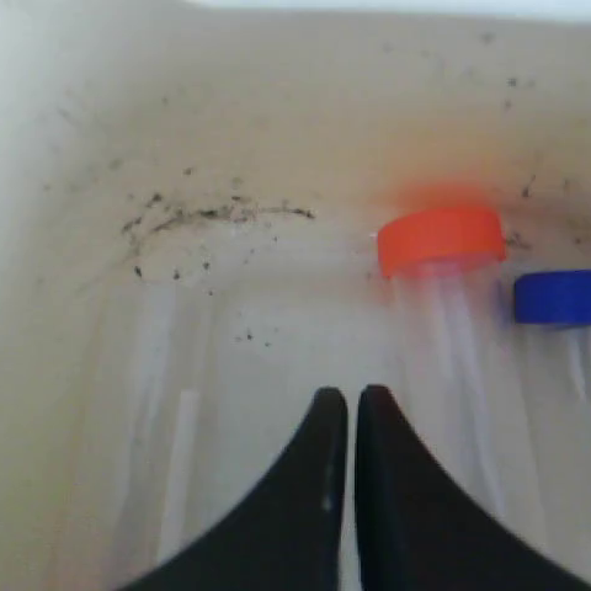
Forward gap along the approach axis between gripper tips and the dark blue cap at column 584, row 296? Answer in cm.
Around 4.2 cm

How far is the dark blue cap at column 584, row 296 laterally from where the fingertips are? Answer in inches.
Right by 2.3 in

